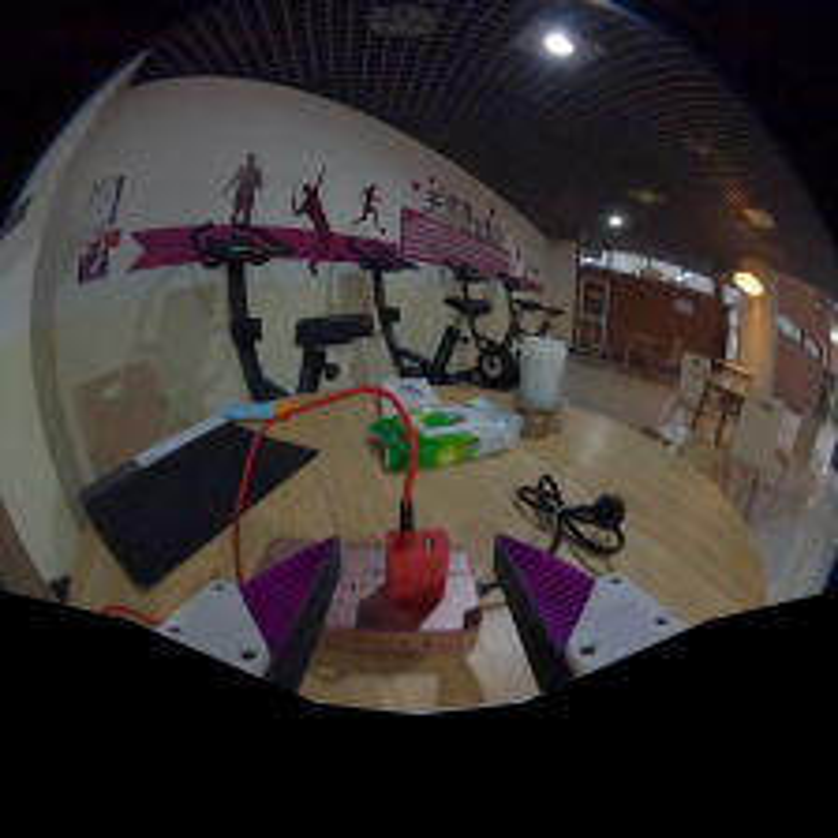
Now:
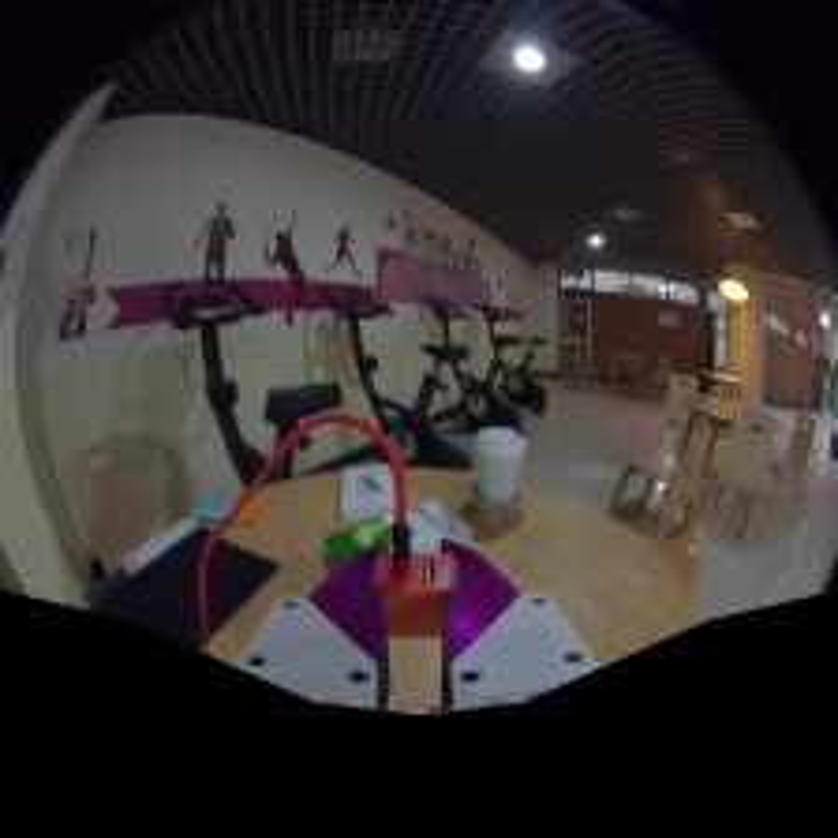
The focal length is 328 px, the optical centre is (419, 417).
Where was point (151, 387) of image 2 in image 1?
[170, 327]
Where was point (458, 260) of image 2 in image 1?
[479, 227]
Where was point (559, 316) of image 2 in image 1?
[575, 292]
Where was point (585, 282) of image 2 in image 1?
[603, 262]
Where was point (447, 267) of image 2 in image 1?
[468, 233]
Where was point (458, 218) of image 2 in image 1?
[481, 187]
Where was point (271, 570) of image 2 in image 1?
[310, 455]
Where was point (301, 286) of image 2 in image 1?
[326, 237]
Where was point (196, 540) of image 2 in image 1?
[224, 432]
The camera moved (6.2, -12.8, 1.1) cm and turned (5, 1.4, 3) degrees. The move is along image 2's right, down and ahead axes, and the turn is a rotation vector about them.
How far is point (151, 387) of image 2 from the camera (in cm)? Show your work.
In image 1: (170, 327)
Lens distortion: too large to triangulate
Estimated depth ≈ 128.1 cm
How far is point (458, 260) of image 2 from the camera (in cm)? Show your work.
In image 1: (479, 227)
Lens distortion: too large to triangulate
Estimated depth ≈ 371.8 cm
